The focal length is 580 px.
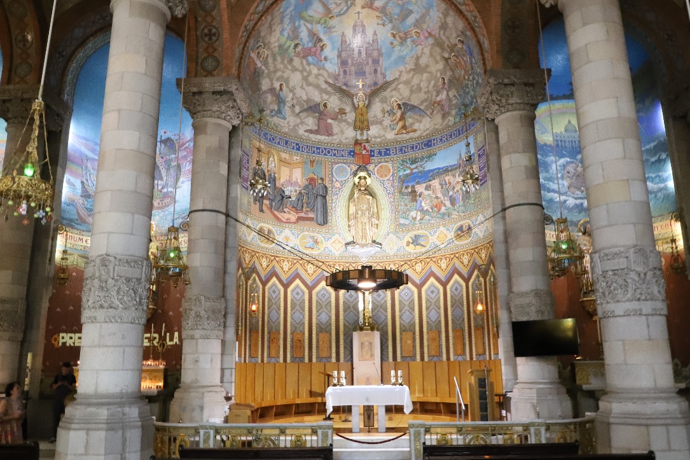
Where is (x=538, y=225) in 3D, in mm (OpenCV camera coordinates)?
(4615, -108, 13780)

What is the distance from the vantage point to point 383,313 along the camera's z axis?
20.7 metres

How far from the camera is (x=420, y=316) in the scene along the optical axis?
66.8 ft

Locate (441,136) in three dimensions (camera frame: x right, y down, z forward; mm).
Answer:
(3422, -3312, 20442)

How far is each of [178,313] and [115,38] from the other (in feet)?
41.2

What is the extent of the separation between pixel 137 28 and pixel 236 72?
651cm

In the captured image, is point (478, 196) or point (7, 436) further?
point (478, 196)

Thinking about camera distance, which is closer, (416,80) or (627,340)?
(627,340)

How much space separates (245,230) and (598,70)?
39.8 ft

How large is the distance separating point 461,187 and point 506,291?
551 centimetres

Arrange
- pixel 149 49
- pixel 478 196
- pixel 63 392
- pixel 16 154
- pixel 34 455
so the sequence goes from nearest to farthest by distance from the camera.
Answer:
pixel 34 455 → pixel 149 49 → pixel 63 392 → pixel 16 154 → pixel 478 196

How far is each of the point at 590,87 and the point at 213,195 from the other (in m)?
9.05

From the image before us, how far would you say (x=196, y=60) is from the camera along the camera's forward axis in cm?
1517

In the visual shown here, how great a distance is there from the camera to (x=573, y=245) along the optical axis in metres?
14.3

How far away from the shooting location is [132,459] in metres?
7.91

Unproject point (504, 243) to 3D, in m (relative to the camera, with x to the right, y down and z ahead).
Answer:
(4.22, 0.37, 15.32)

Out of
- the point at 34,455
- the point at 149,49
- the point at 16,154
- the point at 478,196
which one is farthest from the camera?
the point at 478,196

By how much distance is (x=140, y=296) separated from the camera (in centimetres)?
847

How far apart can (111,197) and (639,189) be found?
7747 millimetres

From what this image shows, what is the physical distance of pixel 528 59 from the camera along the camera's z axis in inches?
595

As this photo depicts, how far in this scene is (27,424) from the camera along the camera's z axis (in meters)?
13.2

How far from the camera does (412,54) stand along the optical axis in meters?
20.4
